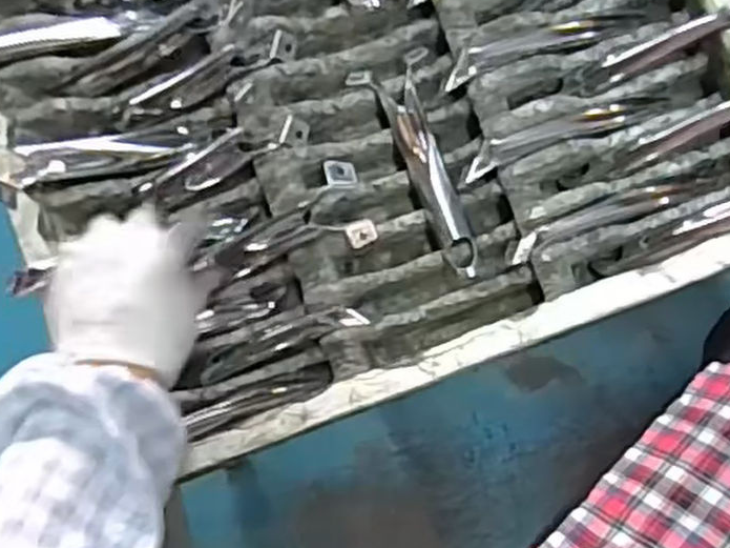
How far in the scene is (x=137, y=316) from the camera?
1.760ft

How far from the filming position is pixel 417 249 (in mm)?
668

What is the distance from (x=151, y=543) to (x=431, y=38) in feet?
1.324

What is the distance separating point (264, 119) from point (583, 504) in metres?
0.360

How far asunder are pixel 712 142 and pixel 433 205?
0.213 m

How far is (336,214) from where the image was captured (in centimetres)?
66.5

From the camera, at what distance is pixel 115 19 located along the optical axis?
2.378 feet

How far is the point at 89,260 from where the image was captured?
0.543 metres

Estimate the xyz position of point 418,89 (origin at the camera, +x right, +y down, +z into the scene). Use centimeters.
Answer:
(4.6, -13.8, 65.0)

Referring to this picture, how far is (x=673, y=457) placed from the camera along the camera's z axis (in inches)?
19.69

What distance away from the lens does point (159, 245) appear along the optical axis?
55.2cm

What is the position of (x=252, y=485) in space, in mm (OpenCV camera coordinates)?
(-149, 305, 1247)

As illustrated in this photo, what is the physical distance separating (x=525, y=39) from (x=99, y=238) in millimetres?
311

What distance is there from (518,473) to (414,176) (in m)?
0.652

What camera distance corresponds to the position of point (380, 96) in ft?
2.142

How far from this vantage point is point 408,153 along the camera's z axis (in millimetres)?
645

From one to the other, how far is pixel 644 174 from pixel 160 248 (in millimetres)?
335

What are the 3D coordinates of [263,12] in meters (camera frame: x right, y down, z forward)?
(-0.068, -0.197, 0.689)
